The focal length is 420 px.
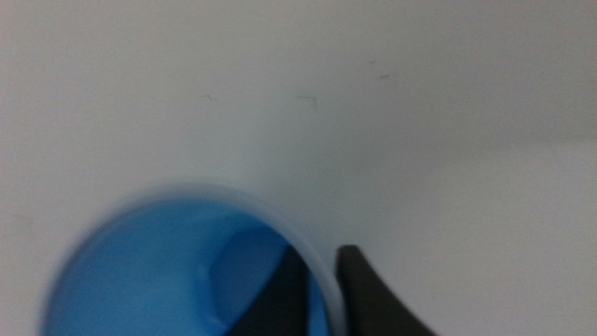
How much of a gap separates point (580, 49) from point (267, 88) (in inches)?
4.47

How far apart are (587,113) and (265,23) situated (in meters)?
0.121

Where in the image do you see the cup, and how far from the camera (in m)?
(187, 271), 0.161 m

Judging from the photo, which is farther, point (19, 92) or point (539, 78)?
point (19, 92)

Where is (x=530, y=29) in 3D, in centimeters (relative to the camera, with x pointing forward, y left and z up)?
(15.3, -8.6, 5.1)

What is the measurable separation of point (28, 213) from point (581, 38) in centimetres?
22.0

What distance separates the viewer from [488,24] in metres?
0.155

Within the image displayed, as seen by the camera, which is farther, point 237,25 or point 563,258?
point 237,25

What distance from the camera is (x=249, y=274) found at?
15.8cm

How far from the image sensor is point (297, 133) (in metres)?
0.159

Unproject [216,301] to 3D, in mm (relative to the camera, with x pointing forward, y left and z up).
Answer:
(160, 29, -50)

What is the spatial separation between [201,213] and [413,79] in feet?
0.308

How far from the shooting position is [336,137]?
15.8cm

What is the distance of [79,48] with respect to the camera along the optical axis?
0.569 ft

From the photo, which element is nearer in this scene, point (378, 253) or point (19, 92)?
point (378, 253)

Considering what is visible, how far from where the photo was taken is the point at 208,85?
0.542 feet

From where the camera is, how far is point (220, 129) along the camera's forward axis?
0.534 ft

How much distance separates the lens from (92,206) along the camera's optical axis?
0.546 ft
